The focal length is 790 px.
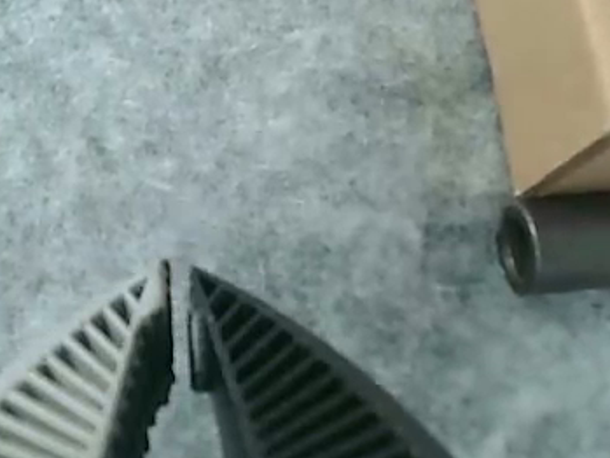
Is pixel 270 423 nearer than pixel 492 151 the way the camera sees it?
Yes

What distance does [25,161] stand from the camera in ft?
0.47

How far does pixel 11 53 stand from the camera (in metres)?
0.15

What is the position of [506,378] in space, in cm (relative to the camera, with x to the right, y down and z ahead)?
(3.5, 2.6, 14.3)

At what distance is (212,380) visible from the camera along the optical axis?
113 millimetres

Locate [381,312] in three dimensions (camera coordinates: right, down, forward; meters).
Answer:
(0.014, 0.015, 0.144)

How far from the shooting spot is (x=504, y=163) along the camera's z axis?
0.15 m

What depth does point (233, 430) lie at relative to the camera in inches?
3.92

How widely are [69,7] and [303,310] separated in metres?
0.07

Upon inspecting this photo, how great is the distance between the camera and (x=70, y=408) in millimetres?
95

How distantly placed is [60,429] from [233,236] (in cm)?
5.9

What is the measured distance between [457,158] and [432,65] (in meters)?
0.02

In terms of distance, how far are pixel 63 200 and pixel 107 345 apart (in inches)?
1.77

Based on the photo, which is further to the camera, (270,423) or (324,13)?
(324,13)

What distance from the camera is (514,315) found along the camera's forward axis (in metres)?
0.15

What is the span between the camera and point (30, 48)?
14.9cm

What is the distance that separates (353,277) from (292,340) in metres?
0.04

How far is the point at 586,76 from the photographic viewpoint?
12.2 centimetres

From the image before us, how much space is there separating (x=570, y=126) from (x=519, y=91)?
0.061 ft

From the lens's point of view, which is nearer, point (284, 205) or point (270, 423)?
point (270, 423)

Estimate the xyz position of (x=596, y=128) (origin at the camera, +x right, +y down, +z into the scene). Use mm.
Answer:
(43, -15, 120)
